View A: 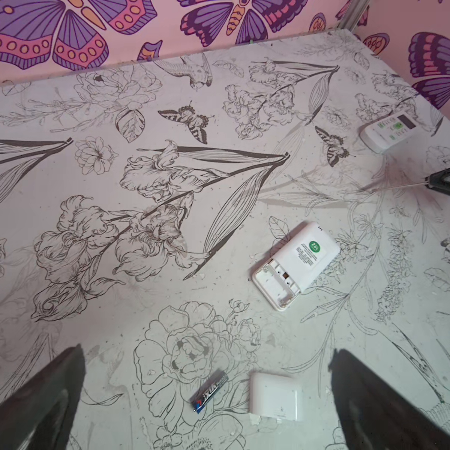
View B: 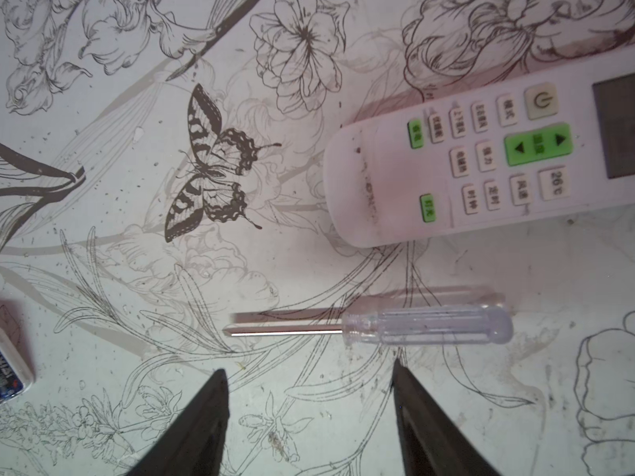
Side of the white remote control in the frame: right.
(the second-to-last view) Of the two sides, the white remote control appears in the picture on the right.
